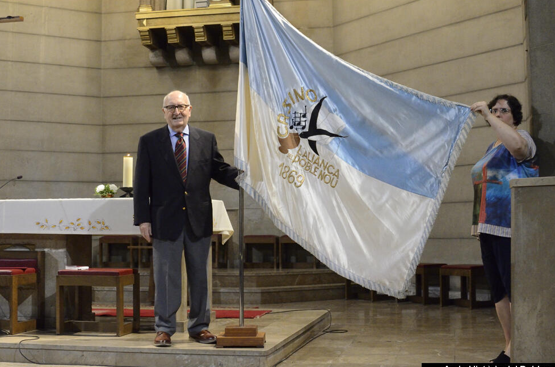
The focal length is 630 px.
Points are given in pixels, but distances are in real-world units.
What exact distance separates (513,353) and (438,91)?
5082 mm

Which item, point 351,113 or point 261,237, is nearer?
point 351,113

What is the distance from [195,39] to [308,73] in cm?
498

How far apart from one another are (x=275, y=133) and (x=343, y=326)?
239cm

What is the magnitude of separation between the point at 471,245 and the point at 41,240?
15.4ft

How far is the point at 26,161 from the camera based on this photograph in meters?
8.61

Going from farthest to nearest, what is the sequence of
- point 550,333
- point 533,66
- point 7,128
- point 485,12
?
1. point 7,128
2. point 485,12
3. point 533,66
4. point 550,333

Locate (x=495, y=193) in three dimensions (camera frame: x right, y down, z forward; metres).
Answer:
(1.19, 0.06, 3.46)

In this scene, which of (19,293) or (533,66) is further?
(19,293)

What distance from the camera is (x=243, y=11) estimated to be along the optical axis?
411 cm

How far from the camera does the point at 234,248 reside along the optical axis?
27.9 feet

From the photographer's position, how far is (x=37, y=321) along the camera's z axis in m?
4.79

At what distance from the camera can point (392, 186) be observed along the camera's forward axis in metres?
3.66

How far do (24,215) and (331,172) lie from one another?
2398 mm

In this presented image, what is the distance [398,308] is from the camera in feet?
22.4

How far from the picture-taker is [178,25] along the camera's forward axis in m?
8.42

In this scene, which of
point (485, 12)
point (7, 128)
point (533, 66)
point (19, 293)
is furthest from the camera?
point (7, 128)

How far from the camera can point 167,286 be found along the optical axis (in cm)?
406

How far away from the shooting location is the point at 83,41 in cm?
904

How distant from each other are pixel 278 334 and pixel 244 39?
6.69 ft

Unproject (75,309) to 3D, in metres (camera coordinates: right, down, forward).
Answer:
(-1.55, 0.97, 4.84)

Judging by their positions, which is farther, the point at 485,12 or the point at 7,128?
the point at 7,128

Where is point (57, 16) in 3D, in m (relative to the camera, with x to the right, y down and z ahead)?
(-3.09, -2.35, 8.86)
